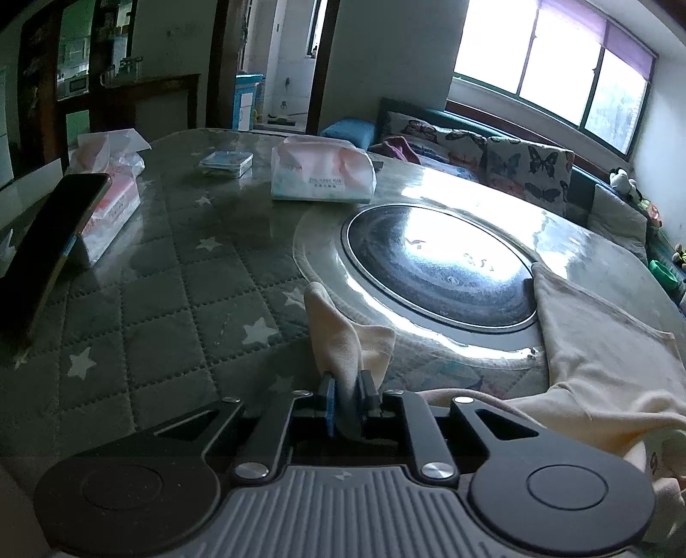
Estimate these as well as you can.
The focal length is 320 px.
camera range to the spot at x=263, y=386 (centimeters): 17
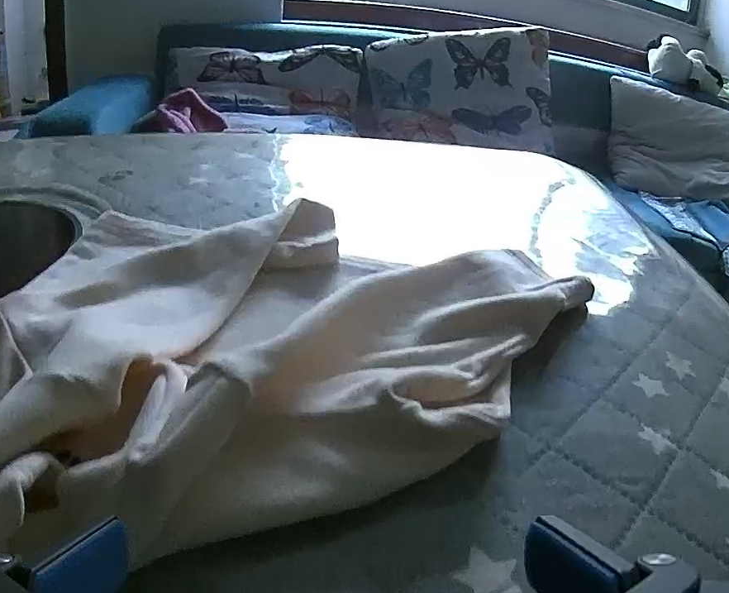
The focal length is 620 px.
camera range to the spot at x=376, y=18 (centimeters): 219
